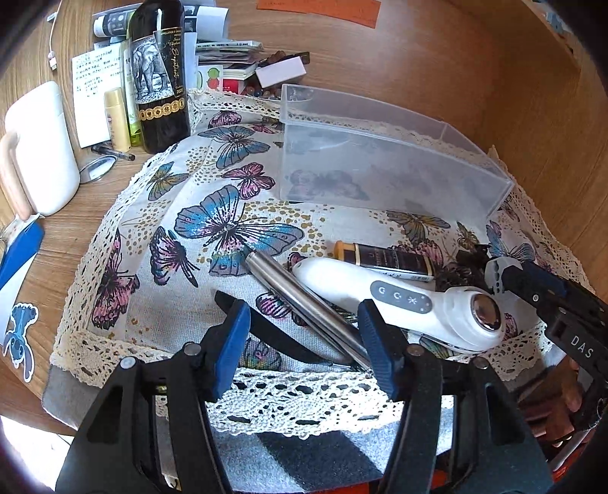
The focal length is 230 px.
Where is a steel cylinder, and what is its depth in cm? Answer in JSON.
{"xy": [304, 300], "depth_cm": 12.8}
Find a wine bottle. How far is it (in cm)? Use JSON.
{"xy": [160, 72], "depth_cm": 16.9}
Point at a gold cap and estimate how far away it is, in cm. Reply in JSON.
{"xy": [340, 251], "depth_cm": 15.7}
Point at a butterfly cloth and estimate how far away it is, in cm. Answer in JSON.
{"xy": [160, 213], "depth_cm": 15.7}
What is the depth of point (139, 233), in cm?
14.2
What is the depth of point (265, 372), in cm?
10.5
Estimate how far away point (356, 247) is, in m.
0.162
